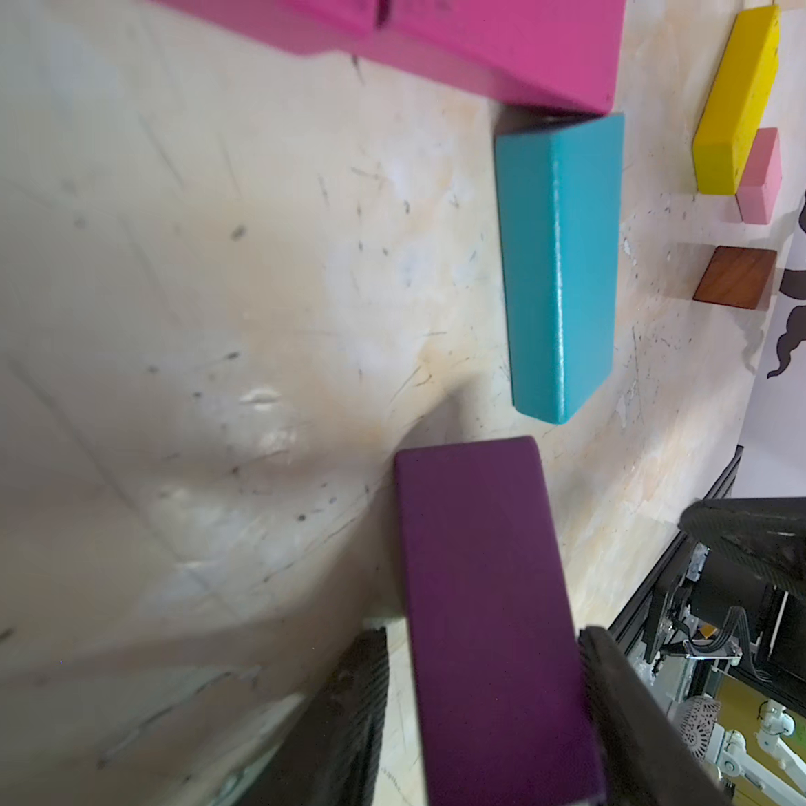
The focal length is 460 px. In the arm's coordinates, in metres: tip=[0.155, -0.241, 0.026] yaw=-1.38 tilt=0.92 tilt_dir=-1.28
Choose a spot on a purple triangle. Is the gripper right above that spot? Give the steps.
Purple triangle: at (488, 621)
Spot straight below the gripper: (407, 611)
Error right in the image ≈ -0.005 m (as if seen from straight overhead; perspective puts the point's pixel right of the landing spot)
Error up in the image ≈ 0.018 m (as if seen from straight overhead; perspective puts the point's pixel below the landing spot)
Image right, in the arm's axes = (cos(yaw), sin(yaw)) = (cos(-1.38), sin(-1.38)) = (0.190, -0.982)
Image up, in the arm's axes = (-sin(yaw), cos(yaw)) = (0.982, 0.190)
Move = error right * image right + error up * image up = -0.005 * (0.190, -0.982) + 0.018 * (0.982, 0.190) = (0.017, 0.008) m
New position = tip + move = (0.155, -0.241) + (0.017, 0.008) = (0.172, -0.233) m
Distance to move = sqrt(0.017^2 + 0.008^2) = 0.019 m
Lined up (within 0.02 m)? 0.019 < 0.02, so yes
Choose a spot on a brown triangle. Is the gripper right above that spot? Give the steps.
Brown triangle: at (736, 277)
Spot straight below the gripper: (407, 611)
Error right in the image ≈ 0.225 m
Error up in the image ≈ 0.044 m
Image right, in the arm's axes = (cos(yaw), sin(yaw)) = (cos(-1.38), sin(-1.38)) = (0.190, -0.982)
Image up, in the arm's axes = (-sin(yaw), cos(yaw)) = (0.982, 0.190)
Move = error right * image right + error up * image up = 0.225 * (0.190, -0.982) + 0.044 * (0.982, 0.190) = (0.086, -0.213) m
New position = tip + move = (0.155, -0.241) + (0.086, -0.213) = (0.241, -0.454) m
Distance to move = sqrt(0.086^2 + (-0.213)^2) = 0.230 m
Lined up (within 0.02 m)? 0.230 >= 0.02, so no
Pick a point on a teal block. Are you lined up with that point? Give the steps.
Teal block: at (560, 263)
Spot straight below the gripper: (407, 611)
Error right in the image ≈ 0.032 m
Error up in the image ≈ 0.070 m
Image right, in the arm's axes = (cos(yaw), sin(yaw)) = (cos(-1.38), sin(-1.38)) = (0.190, -0.982)
Image up, in the arm's axes = (-sin(yaw), cos(yaw)) = (0.982, 0.190)
Move = error right * image right + error up * image up = 0.032 * (0.190, -0.982) + 0.070 * (0.982, 0.190) = (0.075, -0.018) m
New position = tip + move = (0.155, -0.241) + (0.075, -0.018) = (0.230, -0.259) m
Distance to move = sqrt(0.075^2 + (-0.018)^2) = 0.077 m
Lined up (within 0.02 m)? 0.077 >= 0.02, so no
